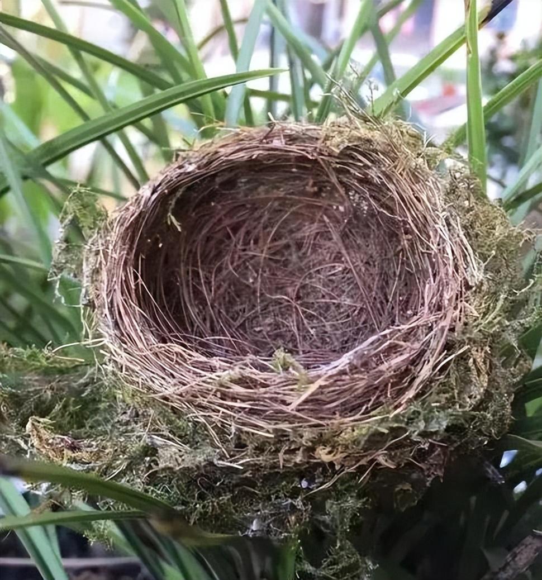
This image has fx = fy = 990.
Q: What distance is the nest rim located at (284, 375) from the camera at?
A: 10.3 in
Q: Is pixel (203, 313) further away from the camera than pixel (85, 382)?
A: yes
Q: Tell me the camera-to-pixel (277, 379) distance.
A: 10.3 in
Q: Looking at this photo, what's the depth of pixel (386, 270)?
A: 12.8 in
